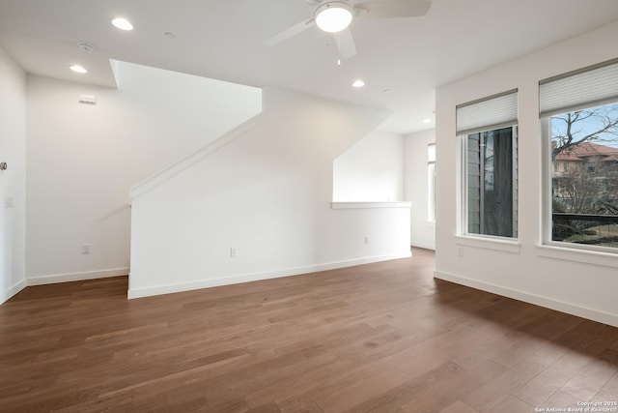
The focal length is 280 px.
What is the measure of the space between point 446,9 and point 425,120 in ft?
11.8

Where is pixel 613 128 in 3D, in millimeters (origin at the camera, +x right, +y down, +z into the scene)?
(2942, -755, 2699)

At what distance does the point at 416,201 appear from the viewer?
6.80 m

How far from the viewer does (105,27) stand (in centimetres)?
259

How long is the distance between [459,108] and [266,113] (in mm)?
2655

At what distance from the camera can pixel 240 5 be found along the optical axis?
229 cm

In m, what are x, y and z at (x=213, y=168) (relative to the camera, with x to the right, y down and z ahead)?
(-1.26, -0.50, 3.70)

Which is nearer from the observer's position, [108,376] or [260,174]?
[108,376]

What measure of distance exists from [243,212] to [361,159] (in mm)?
3535

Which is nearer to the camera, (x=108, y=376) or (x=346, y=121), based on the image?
(x=108, y=376)

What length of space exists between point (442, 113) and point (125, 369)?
177 inches

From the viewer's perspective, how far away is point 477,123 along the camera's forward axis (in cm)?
362

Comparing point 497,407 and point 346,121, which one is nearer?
point 497,407

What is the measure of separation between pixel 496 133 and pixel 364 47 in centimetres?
210

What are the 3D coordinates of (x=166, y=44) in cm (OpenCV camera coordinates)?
(-146, -166, 286)

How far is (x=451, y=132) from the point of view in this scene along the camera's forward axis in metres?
3.86

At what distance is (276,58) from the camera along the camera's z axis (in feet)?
10.4

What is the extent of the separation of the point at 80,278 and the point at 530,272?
5.72 metres

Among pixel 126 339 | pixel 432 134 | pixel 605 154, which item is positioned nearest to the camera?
pixel 126 339

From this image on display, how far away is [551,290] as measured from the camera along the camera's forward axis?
2.94m

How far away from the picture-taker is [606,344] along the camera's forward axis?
87.3 inches

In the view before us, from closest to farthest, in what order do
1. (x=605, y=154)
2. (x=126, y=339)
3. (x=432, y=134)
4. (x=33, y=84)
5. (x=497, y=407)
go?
(x=497, y=407)
(x=126, y=339)
(x=605, y=154)
(x=33, y=84)
(x=432, y=134)

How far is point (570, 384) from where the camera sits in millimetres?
1757
